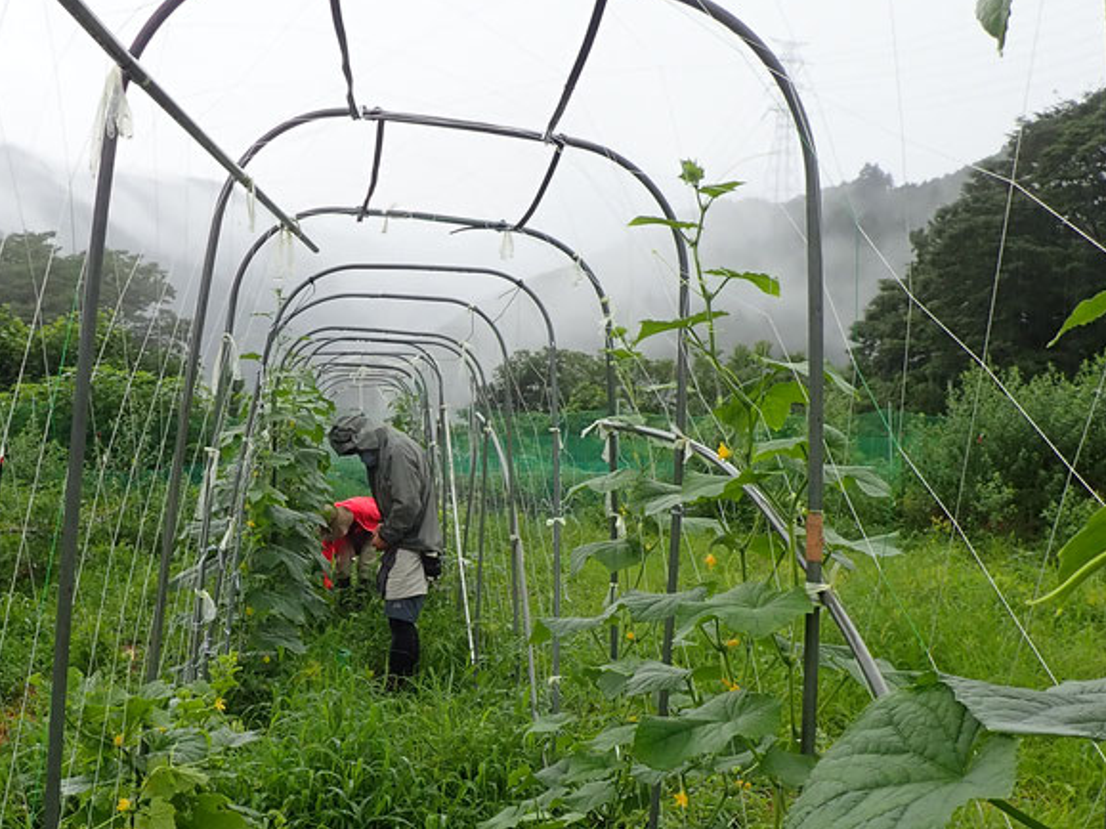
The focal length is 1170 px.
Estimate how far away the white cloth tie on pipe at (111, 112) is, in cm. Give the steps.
Edge pixels: (114, 65), (94, 172)
True size ≈ 17.6 cm
Size in pixels = sqrt((114 - 94)^2 + (172 - 65)^2) = 109 px
Depth = focal length * true size / size in pixels = 1170 * 17.6 / 109 = 188.9 cm
